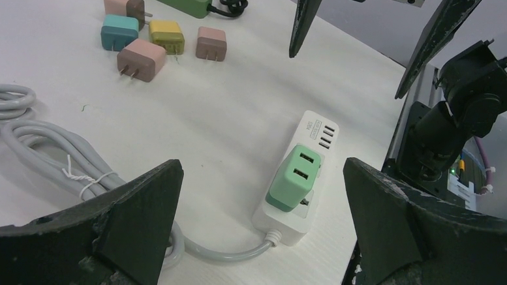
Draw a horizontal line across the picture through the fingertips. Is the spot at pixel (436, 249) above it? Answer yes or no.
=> no
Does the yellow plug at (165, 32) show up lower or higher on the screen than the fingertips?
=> higher
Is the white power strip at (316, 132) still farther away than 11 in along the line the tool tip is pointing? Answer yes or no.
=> no
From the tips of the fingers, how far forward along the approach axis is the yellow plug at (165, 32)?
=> 10.1 in
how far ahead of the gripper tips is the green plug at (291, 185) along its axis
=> 1.0 in
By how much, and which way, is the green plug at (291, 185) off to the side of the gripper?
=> right: 0.8 in
